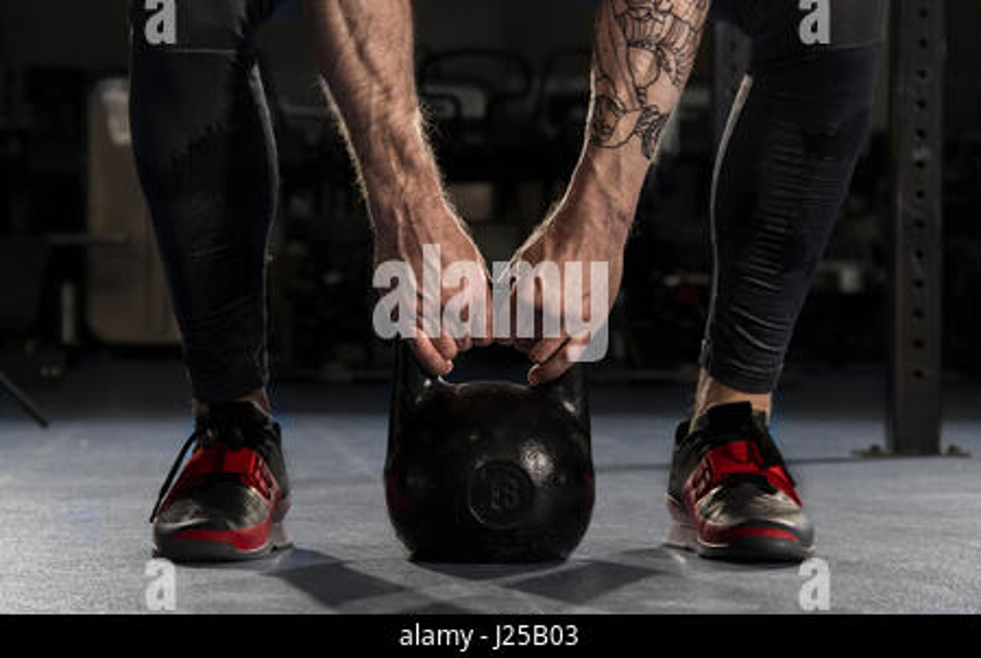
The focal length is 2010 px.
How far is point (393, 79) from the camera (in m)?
1.888
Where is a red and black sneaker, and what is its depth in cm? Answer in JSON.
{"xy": [225, 491], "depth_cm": 193.4}
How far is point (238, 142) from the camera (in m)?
2.030
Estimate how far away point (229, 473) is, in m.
1.963
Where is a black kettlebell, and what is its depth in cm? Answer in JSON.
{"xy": [487, 467], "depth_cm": 183.8}
